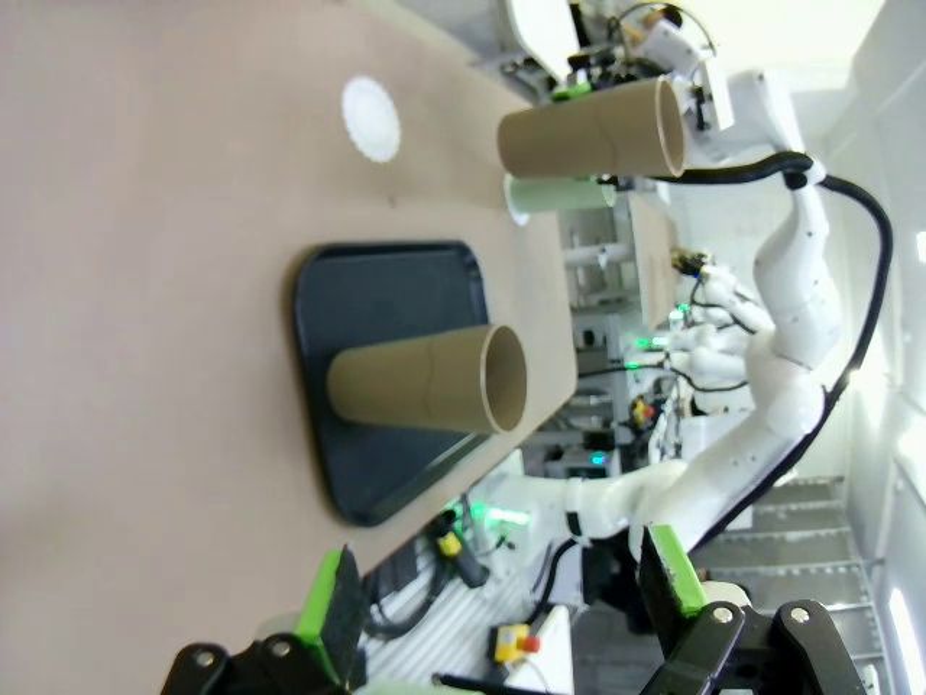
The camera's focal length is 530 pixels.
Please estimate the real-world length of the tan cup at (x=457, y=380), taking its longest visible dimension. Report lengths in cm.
Looks like 16.8cm.
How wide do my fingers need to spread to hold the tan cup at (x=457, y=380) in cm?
It measures about 7.0cm.
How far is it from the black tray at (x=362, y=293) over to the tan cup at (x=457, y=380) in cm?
They're about 17.7cm apart.
